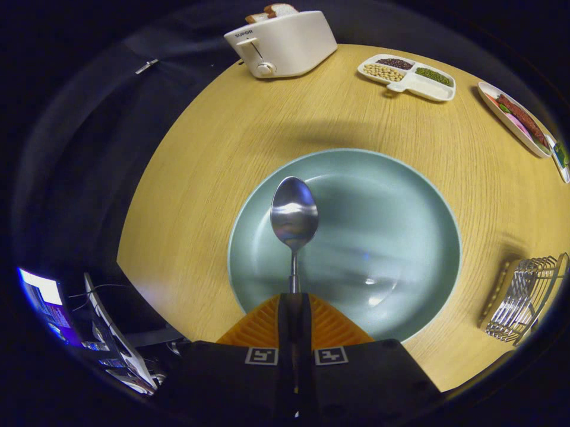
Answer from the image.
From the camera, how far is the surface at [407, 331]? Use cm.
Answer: 11.3 cm or so.
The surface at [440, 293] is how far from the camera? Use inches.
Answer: The surface at [440, 293] sits about 4.5 in away.
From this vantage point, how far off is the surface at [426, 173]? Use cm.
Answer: 17.3 cm, roughly.
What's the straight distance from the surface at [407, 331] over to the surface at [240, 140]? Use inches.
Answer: I'd say 14.0 in.
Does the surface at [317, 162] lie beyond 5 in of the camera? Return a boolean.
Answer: True
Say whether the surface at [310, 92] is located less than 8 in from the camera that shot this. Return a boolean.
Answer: False
